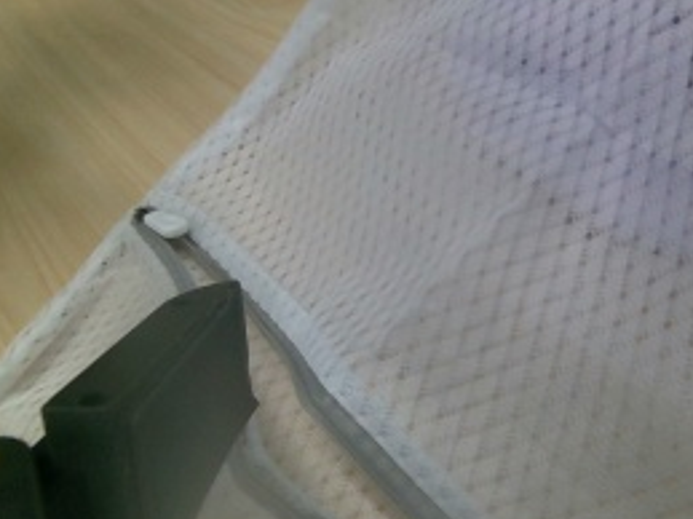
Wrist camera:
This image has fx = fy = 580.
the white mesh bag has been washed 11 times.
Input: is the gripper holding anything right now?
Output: nothing that can be seen
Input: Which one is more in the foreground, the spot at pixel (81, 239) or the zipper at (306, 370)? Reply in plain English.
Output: The closer one is the zipper at (306, 370).
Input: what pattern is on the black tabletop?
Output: it's not black, it's light brown with a wood grain look
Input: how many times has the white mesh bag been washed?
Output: 11 times
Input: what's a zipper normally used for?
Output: it's used to open and close things like bags or clothes.
